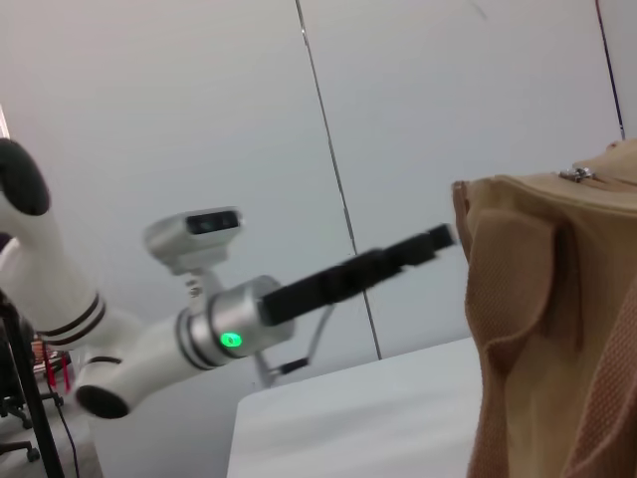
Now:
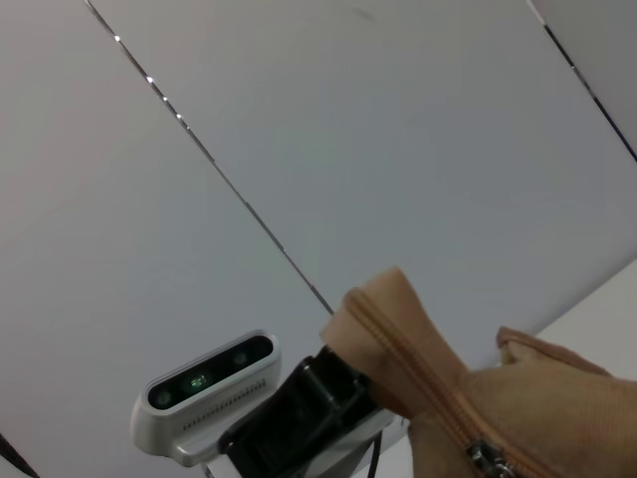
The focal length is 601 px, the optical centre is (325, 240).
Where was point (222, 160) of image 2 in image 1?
[326, 78]
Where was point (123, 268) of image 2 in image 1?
[209, 127]
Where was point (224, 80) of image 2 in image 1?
[358, 16]
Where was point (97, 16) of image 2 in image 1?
out of view
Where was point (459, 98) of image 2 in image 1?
[531, 118]
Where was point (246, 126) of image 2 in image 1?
[357, 61]
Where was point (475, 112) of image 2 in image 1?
[538, 135]
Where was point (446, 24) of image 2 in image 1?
[546, 55]
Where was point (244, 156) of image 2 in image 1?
[345, 84]
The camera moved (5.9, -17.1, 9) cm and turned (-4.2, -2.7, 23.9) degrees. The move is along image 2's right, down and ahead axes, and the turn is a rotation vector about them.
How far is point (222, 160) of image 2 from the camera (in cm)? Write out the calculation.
Same point in image 1: (326, 78)
Lens distortion: small
Without the rotation = (326, 78) rotated by (4.2, 2.7, -23.9) degrees = (278, 39)
Parallax in y = 39 − 160 = -121 px
Pixels from centre = 39 − 240 = -201 px
Depth = (focal length × move down − pixels from centre × move ahead) / parallax = (601 × (-17.1) − (-201) × 9) / (-121) = (-10277.1 − (-1809)) / (-121) = -8468.1 / (-121) = 70.0 cm
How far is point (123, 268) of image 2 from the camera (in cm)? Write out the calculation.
Same point in image 1: (209, 127)
Lens distortion: small
Without the rotation = (209, 127) rotated by (4.2, 2.7, -23.9) degrees = (191, 135)
Parallax in y = 135 − 268 = -133 px
Pixels from centre = 135 − 240 = -105 px
Depth = (focal length × move down − pixels from centre × move ahead) / parallax = (601 × (-17.1) − (-105) × 9) / (-133) = (-10277.1 − (-945)) / (-133) = -9332.1 / (-133) = 70.2 cm
